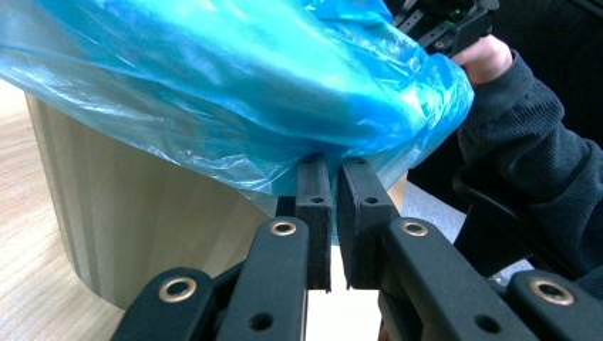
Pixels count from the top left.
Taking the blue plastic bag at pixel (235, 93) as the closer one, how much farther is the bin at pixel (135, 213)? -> 5.0 centimetres.
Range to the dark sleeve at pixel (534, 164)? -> 37.9 centimetres.
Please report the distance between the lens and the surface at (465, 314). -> 5.0 centimetres.
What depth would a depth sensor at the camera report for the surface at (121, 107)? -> 9.2 centimetres.
